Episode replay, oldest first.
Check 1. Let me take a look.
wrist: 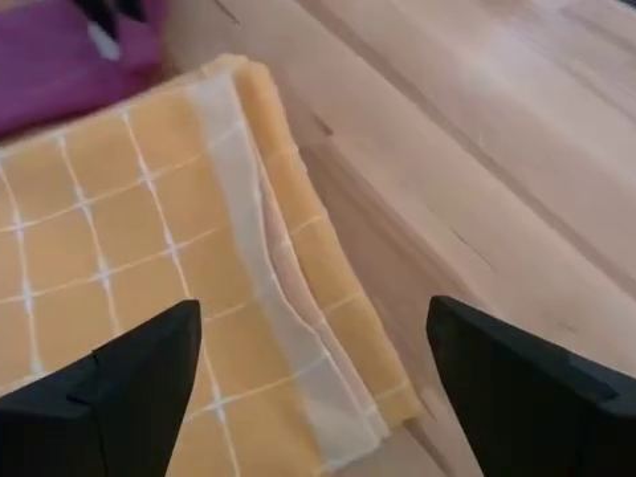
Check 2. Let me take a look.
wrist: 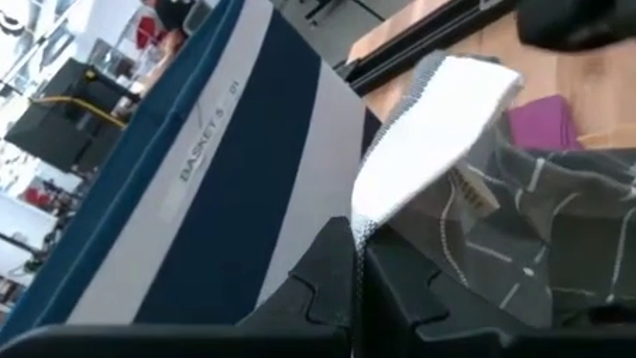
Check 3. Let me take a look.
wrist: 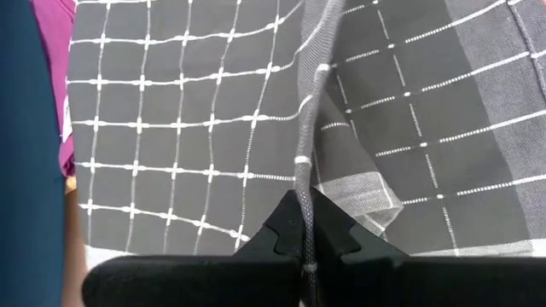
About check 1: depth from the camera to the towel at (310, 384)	7 inches
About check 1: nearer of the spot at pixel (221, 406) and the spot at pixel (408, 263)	The spot at pixel (221, 406)
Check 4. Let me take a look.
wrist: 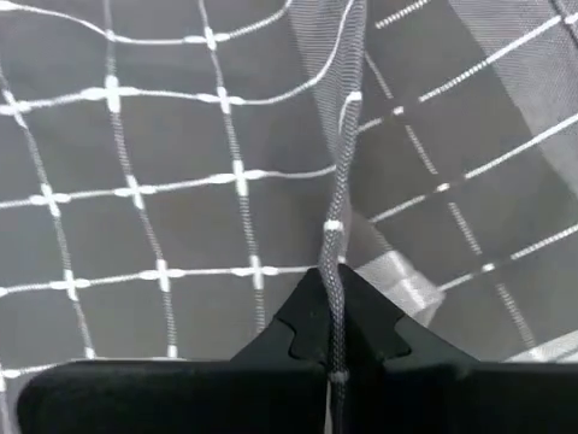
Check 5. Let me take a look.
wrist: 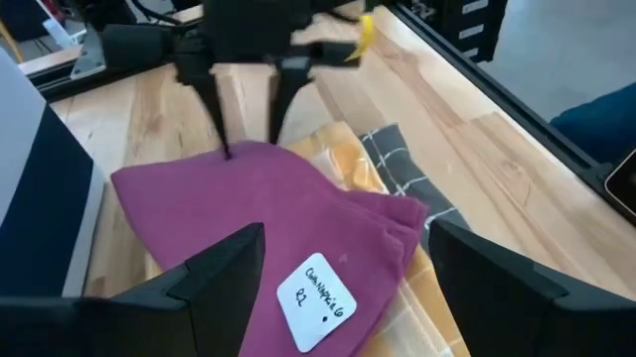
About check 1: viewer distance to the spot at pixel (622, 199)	8 inches
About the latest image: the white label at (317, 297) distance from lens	8 inches
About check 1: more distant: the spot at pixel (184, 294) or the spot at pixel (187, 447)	The spot at pixel (184, 294)
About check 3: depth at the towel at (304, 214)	3 inches
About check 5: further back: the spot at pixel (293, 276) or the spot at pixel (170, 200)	The spot at pixel (170, 200)
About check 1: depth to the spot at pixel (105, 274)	8 inches
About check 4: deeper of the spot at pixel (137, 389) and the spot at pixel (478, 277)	The spot at pixel (478, 277)
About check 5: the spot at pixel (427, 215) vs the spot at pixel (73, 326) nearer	The spot at pixel (73, 326)
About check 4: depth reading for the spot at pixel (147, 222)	5 inches
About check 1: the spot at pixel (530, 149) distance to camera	9 inches
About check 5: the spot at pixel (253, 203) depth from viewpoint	10 inches
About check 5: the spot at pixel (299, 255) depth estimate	9 inches
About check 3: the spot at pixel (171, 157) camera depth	8 inches
